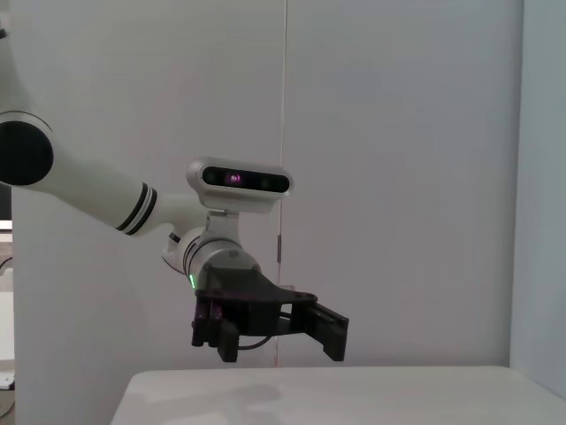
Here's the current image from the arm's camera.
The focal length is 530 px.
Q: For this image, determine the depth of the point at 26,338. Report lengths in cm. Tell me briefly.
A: Measured from the camera, the point at 26,338 is 77.7 cm away.
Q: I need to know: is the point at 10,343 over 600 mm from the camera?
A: yes
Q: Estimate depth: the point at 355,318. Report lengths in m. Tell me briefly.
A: In camera coordinates, the point at 355,318 has a depth of 0.825 m.
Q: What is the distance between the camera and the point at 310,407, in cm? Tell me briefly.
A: From the viewpoint of this photo, the point at 310,407 is 67.9 cm away.
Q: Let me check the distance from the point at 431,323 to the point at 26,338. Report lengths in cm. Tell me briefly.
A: The distance separating the point at 431,323 and the point at 26,338 is roughly 60.2 cm.
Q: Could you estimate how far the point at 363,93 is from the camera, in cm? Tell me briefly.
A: The distance from the camera to the point at 363,93 is 79.9 cm.
